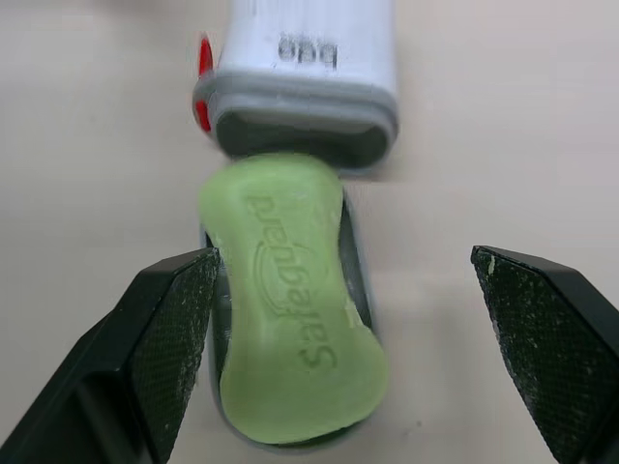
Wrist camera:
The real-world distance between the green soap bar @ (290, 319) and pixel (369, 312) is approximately 3.6 cm.
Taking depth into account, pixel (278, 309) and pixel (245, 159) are 5.4 cm apart.
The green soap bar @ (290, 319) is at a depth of 10.2 cm.
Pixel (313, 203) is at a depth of 11.8 cm.
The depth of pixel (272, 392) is 9.6 cm.
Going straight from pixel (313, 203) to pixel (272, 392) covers 5.6 cm.
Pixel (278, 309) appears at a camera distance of 10.3 cm.
